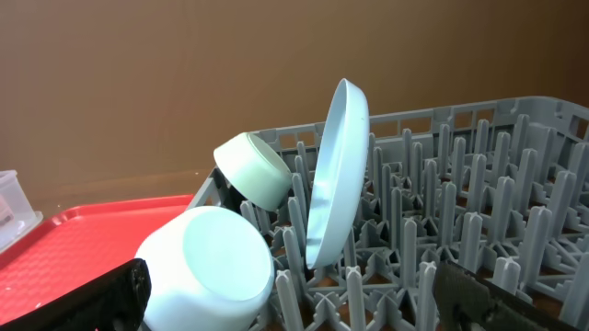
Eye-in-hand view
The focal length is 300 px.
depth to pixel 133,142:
626 mm
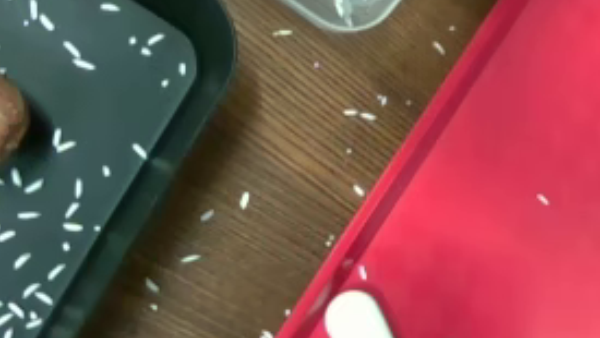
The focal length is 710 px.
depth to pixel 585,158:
301 mm
